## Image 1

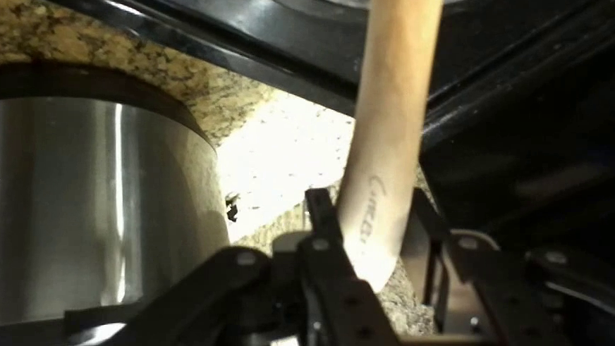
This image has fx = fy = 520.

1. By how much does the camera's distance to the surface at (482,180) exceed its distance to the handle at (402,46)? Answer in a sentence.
From the camera, the surface at (482,180) is more distant than the handle at (402,46) by 21.7 centimetres.
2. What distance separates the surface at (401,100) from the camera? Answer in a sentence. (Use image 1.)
The distance from the camera to the surface at (401,100) comes out to 14.5 centimetres.
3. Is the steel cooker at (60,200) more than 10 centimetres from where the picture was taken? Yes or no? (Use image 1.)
Yes
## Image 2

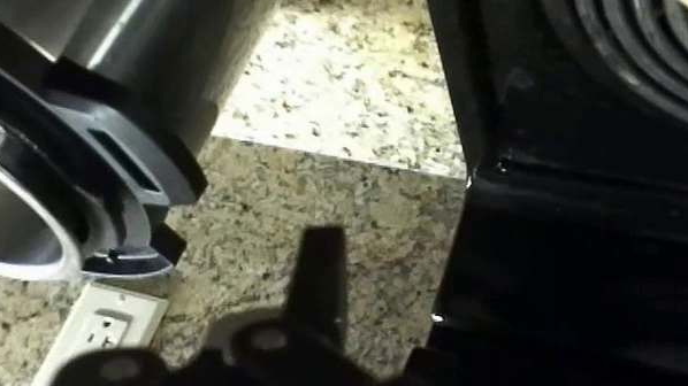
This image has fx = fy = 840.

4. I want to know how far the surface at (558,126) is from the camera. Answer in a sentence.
The estimated depth of the surface at (558,126) from the camera is 43.5 centimetres.
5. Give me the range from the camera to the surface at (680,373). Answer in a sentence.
The range from the camera to the surface at (680,373) is 41.9 centimetres.
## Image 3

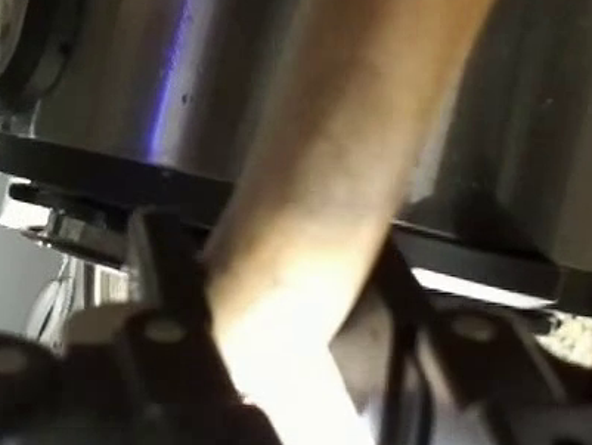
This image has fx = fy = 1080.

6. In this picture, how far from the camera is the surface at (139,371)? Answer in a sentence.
By my estimate, the surface at (139,371) is 11.9 centimetres from the camera.
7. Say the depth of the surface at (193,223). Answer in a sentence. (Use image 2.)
The distance from the camera to the surface at (193,223) is 66.3 centimetres.
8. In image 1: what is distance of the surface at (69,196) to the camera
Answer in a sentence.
The surface at (69,196) lies at roughly 28.0 centimetres from the camera.
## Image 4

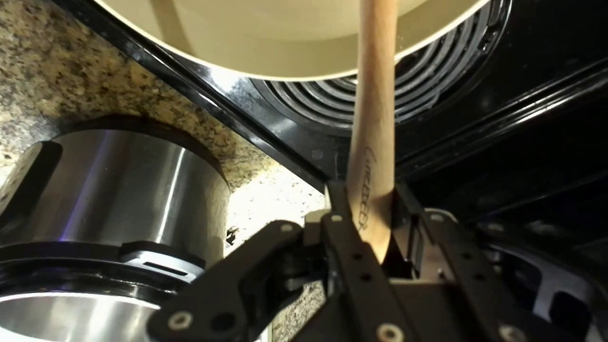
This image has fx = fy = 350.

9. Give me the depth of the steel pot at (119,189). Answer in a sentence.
The z-distance from the camera to the steel pot at (119,189) is 33.5 centimetres.
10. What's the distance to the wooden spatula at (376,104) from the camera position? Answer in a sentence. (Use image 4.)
The depth at the wooden spatula at (376,104) is 15.9 centimetres.
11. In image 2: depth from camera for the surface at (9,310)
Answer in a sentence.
The camera sees the surface at (9,310) at a depth of 66.3 centimetres.
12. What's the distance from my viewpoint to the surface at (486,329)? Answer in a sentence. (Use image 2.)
The picture puts the surface at (486,329) at a depth of 45.8 centimetres.
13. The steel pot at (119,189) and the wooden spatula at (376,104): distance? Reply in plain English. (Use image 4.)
Straight-line distance, the steel pot at (119,189) to the wooden spatula at (376,104): 28.0 centimetres.
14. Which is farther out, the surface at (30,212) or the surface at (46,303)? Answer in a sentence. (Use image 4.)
Measured from the camera, the farther of the surface at (30,212) and the surface at (46,303) is the surface at (46,303).
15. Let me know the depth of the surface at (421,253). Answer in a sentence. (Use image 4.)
The camera sees the surface at (421,253) at a depth of 13.0 centimetres.
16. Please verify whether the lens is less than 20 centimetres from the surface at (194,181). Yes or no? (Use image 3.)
No
